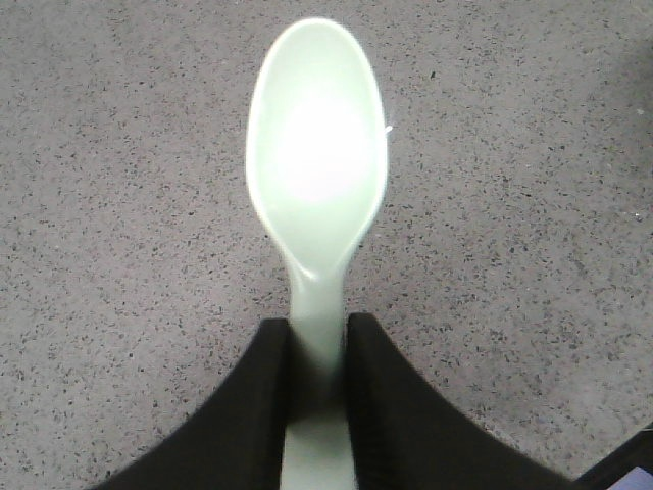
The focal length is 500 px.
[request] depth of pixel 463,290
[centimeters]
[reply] 30.2 cm.
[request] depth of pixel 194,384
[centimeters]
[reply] 29.4 cm.
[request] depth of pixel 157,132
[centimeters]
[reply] 36.7 cm.
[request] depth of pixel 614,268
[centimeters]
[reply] 29.9 cm.
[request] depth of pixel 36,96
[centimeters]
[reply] 39.1 cm.
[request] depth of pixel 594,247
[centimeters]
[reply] 30.5 cm.
